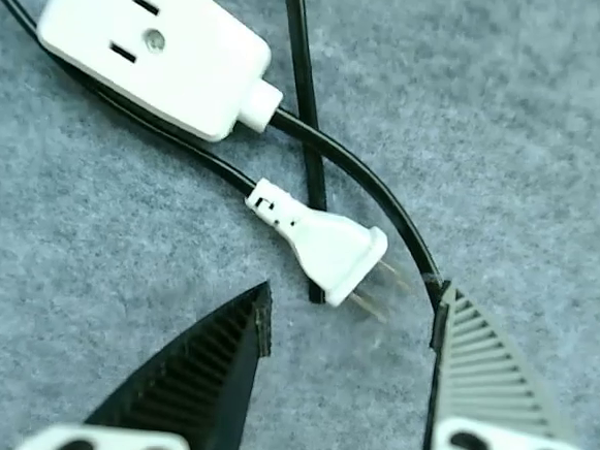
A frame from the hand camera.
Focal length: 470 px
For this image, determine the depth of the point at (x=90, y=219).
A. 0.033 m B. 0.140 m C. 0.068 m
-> B
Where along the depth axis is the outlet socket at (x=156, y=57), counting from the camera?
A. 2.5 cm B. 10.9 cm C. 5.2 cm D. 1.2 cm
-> B
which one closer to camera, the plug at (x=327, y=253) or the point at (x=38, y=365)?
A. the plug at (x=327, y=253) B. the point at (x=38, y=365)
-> A
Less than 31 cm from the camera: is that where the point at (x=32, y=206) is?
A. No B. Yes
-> B
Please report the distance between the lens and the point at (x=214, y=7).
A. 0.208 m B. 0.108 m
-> B
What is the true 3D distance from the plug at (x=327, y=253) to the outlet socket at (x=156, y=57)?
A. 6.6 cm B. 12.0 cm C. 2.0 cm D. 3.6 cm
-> A
